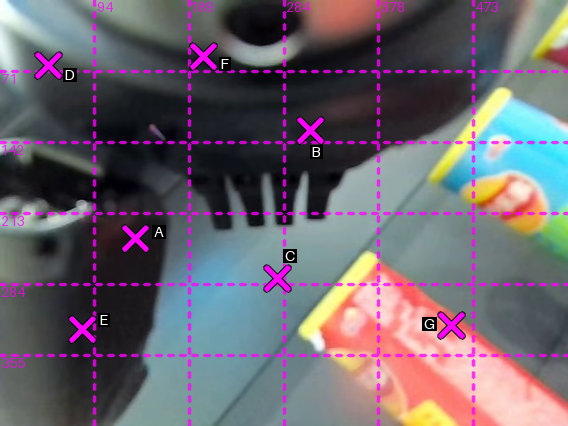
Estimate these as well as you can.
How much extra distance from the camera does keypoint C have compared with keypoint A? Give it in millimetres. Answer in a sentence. Seen from the camera, keypoint C lies further off than keypoint A by about 281 millimeters.
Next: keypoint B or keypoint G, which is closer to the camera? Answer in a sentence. From the camera's viewpoint, the closer of keypoint B and keypoint G is keypoint B.
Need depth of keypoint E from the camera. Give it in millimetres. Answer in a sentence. In camera coordinates, keypoint E has a depth of 74 millimeters.
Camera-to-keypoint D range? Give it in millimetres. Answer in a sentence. The scene depth at keypoint D is 45 millimeters.
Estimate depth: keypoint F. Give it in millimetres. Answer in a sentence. From the lens, keypoint F is about 43 millimeters away.
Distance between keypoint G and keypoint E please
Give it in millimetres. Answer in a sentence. A straight line from keypoint G to keypoint E would be 189 millimeters long.
